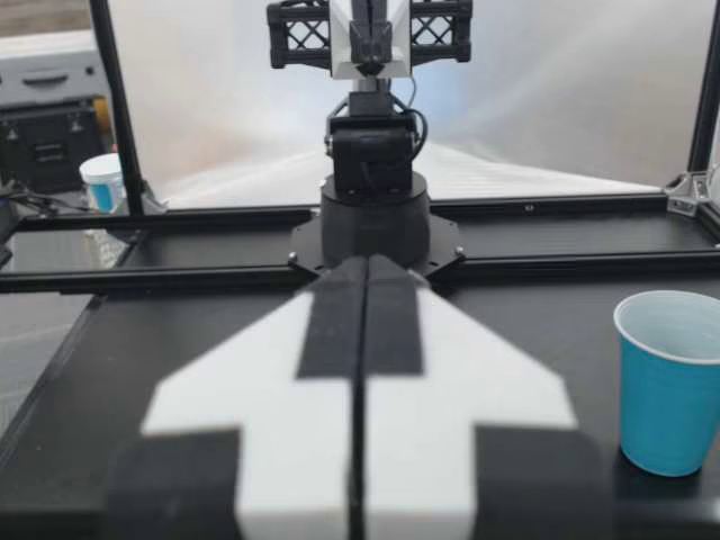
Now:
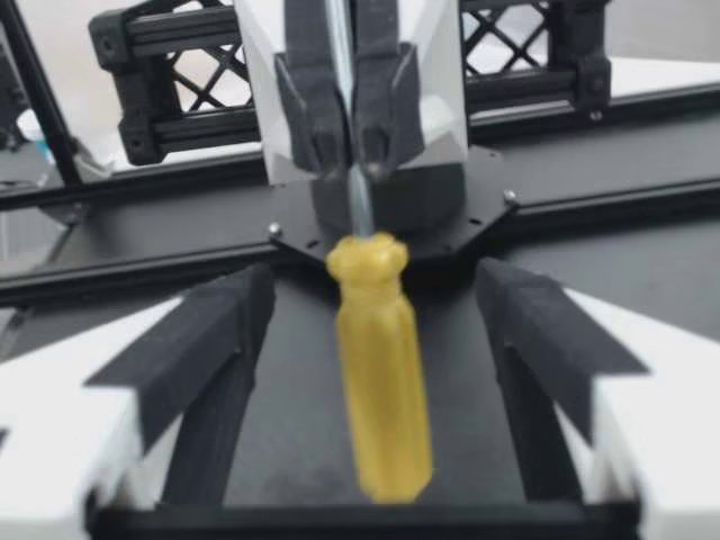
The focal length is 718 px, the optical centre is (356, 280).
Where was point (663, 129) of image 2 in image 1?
[576, 222]
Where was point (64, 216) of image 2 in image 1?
[126, 237]
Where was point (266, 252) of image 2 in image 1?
[285, 271]
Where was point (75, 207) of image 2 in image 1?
[136, 232]
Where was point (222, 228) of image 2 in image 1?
[249, 256]
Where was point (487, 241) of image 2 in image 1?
[441, 280]
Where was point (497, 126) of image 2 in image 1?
[457, 207]
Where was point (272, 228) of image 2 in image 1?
[291, 255]
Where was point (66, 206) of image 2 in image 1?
[128, 231]
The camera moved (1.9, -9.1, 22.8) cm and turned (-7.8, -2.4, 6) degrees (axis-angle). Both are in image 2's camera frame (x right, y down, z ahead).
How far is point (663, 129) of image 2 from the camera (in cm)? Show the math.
In image 1: (576, 222)
Lens distortion: small
With the camera's turn undone = (576, 222) rotated by (7.8, 2.4, -6) degrees = (602, 95)
Disparity in x = 602 − 663 = -61 px
Pixels from centre = 602 − 356 = 246 px
Depth = (focal length × move right − pixels from centre × move ahead) / disparity = (718 × 1.9 − 246 × 22.8) / (-61) = (1364.2 − 5608.8) / (-61) = -4244.6 / (-61) = 69.6 cm
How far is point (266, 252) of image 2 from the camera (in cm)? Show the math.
In image 1: (285, 271)
Lens distortion: small
With the camera's turn undone = (285, 271) rotated by (7.8, 2.4, -6) degrees = (309, 179)
Disparity in y = 179 − 252 = -73 px
Pixels from centre = 179 − 280 = -101 px
Depth = (focal length × move down − pixels from centre × move ahead) / disparity = (718 × (-9.1) − (-101) × 22.8) / (-73) = (-6533.8 − (-2302.8)) / (-73) = -4231 / (-73) = 58.0 cm
